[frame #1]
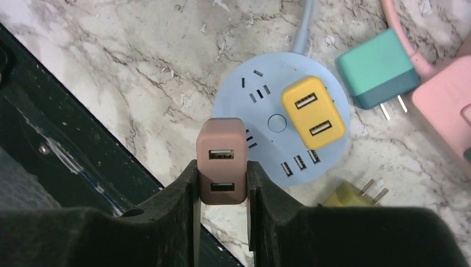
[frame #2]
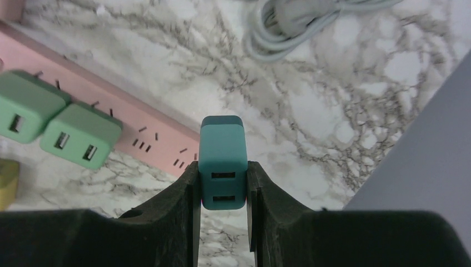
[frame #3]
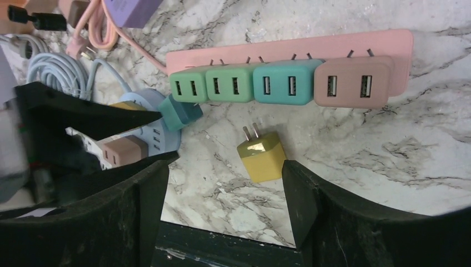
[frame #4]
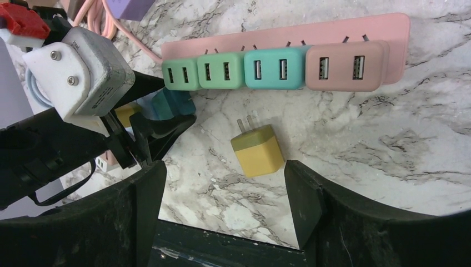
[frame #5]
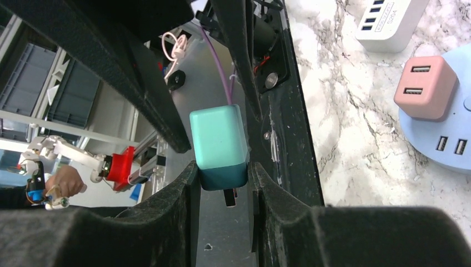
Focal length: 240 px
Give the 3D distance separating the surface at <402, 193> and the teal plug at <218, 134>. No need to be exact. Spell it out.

Twenty-one centimetres.

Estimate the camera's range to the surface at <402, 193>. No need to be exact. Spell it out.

Twenty-four centimetres.

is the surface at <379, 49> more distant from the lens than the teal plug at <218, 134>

Yes.

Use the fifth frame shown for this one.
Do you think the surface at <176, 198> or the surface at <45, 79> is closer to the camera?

The surface at <176, 198>.

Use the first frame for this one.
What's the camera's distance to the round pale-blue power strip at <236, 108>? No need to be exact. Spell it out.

Nineteen centimetres.

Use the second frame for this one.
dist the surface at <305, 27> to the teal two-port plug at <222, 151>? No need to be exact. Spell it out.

Fourteen centimetres.

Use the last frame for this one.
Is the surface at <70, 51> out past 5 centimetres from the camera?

Yes.

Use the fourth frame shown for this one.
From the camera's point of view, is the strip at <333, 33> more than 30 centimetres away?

No.

